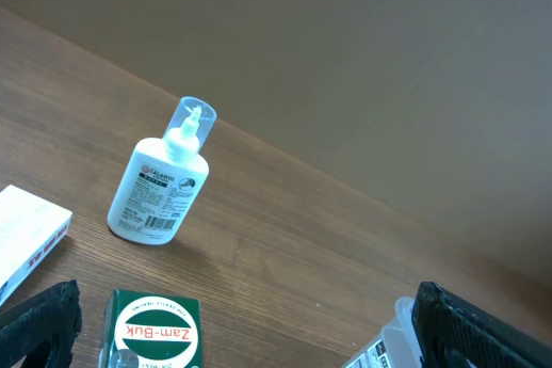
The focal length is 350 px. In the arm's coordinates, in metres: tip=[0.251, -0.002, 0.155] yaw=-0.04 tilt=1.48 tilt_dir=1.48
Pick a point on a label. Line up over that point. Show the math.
Label: at (164, 192)
Spot straight below the gripper: below the image
Offset right in the image ≈ -0.022 m
Offset up in the image ≈ 0.168 m
Image right, in the arm's axes = (cos(yaw), sin(yaw)) = (cos(-0.04), sin(-0.04)) = (0.999, -0.040)
Image up, in the arm's axes = (-sin(yaw), cos(yaw)) = (0.040, 0.999)
Move = offset right × image right + offset up × image up = -0.022 × (0.999, -0.040) + 0.168 × (0.040, 0.999) = (-0.015, 0.169) m
Target = tip + move = (0.251, -0.002) + (-0.015, 0.169) = (0.236, 0.167) m
Length of the move = √((-0.015)² + 0.169²) = 0.170 m
Lined up before the move (within 0.02 m)? 0.170 ≥ 0.02, so no
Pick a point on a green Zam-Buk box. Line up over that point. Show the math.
Green Zam-Buk box: at (152, 321)
Spot straight below the gripper: below the image
Offset right in the image ≈ 0.006 m
Offset up in the image ≈ 0.083 m
Image right, in the arm's axes = (cos(yaw), sin(yaw)) = (cos(-0.04), sin(-0.04)) = (0.999, -0.040)
Image up, in the arm's axes = (-sin(yaw), cos(yaw)) = (0.040, 0.999)
Move = offset right × image right + offset up × image up = 0.006 × (0.999, -0.040) + 0.083 × (0.040, 0.999) = (0.009, 0.083) m
Target = tip + move = (0.251, -0.002) + (0.009, 0.083) = (0.260, 0.081) m
Length of the move = √(0.009² + 0.083²) = 0.083 m
Lined up before the move (within 0.02 m)? 0.083 ≥ 0.02, so no
